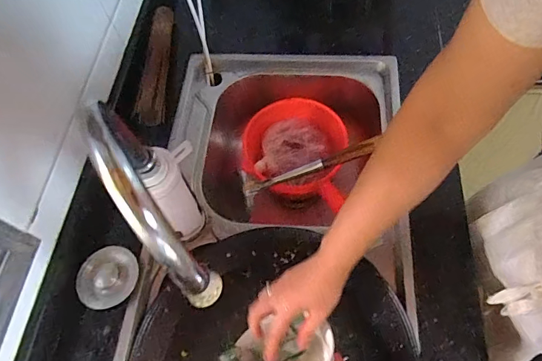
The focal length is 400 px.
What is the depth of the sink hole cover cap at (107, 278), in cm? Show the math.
Opposite edges: (106, 246), (106, 310)
True span across the line of sight ≈ 8.9 cm
Apparent span = 310 − 246 = 64 px
Distance = focal length × true span ÷ apparent span = 400 × 8.9 ÷ 64 = 55.6 cm
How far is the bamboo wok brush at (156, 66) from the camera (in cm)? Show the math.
Opposite edges: (165, 5), (148, 126)
True span across the line of sight ≈ 23.1 cm
Apparent span = √((165 − 148)² + (126 − 5)²) = 122 px
Distance = focal length × true span ÷ apparent span = 400 × 23.1 ÷ 122 = 75.7 cm
